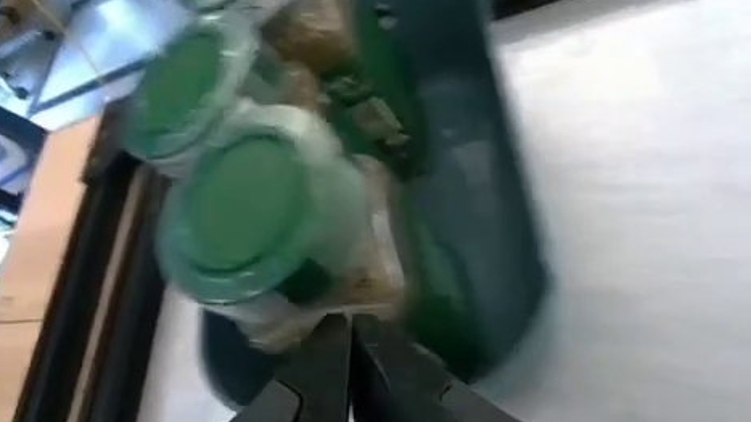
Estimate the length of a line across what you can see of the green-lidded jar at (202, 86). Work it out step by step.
True size ≈ 4.3 cm
Edge pixels: (124, 146), (261, 42)
Size in the image = √((261 - 124)² + (146 - 42)²) = 172 px
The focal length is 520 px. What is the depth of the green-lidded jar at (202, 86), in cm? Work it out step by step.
Distance = focal length · true size / size in the image = 520 · 4.3 / 172 = 13.0 cm
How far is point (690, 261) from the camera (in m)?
0.15
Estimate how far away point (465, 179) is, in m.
0.20
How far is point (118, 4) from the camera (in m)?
2.74
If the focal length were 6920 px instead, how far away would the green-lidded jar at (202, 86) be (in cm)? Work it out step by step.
Distance = focal length · true size / size in the image = 6920 · 4.3 / 172 = 173.0 cm
